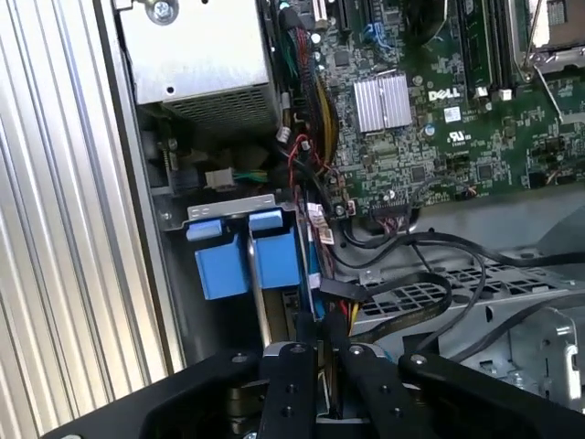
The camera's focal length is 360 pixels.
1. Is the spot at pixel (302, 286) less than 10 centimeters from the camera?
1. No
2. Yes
1
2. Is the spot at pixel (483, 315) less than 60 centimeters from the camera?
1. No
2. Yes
2
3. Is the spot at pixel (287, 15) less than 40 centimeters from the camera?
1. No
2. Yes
2
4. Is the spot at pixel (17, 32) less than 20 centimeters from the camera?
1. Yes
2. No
2
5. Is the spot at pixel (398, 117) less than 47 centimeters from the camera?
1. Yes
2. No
1
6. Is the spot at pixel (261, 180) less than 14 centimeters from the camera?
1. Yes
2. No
2
